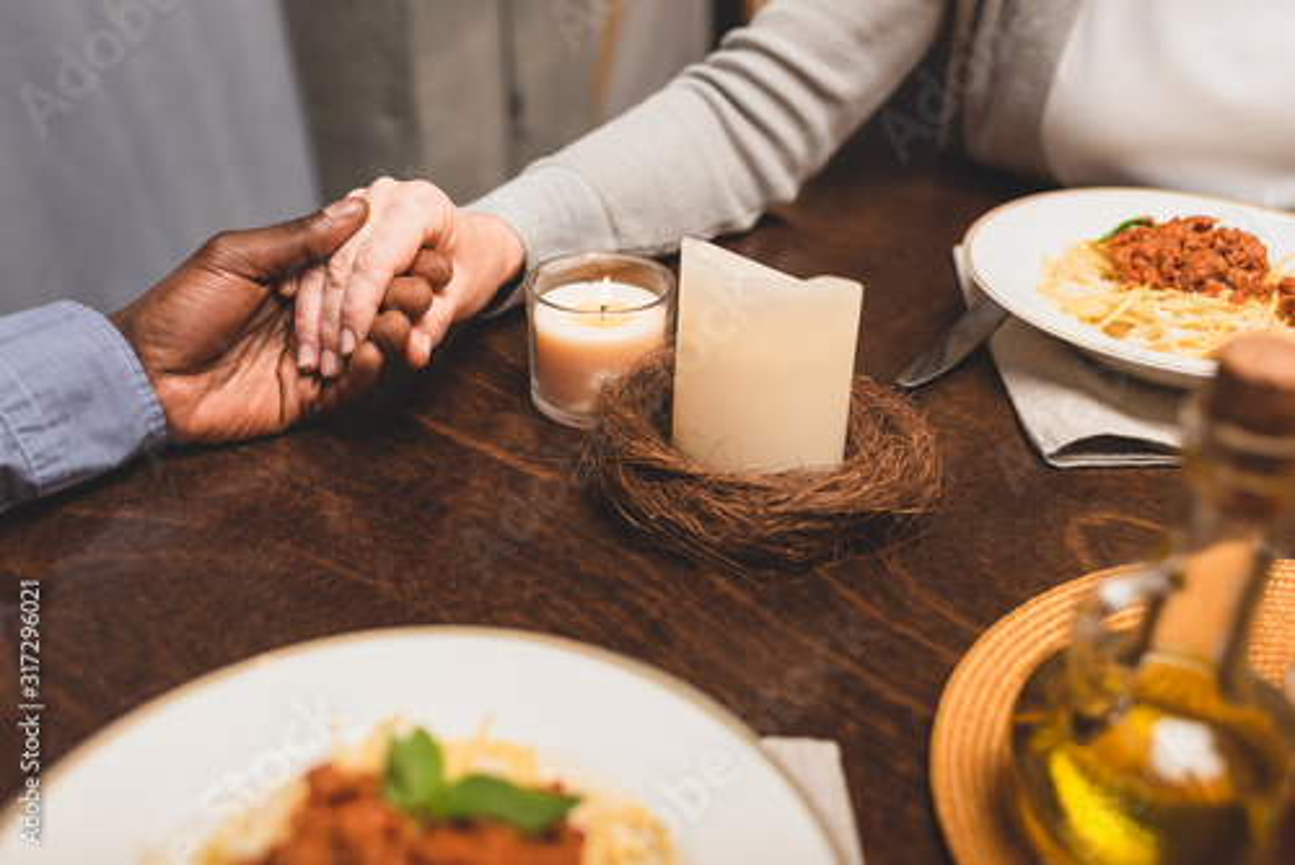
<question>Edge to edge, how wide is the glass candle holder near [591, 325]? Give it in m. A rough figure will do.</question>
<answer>0.08 m</answer>
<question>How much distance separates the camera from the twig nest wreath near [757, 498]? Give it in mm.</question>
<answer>697 mm</answer>
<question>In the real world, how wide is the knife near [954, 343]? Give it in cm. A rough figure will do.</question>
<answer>2 cm</answer>
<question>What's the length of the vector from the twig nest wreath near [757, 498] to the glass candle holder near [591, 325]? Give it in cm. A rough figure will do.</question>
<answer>16 cm</answer>
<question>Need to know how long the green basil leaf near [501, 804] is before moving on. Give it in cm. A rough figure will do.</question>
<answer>5 cm</answer>
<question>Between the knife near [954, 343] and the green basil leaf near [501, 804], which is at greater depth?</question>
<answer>The knife</answer>
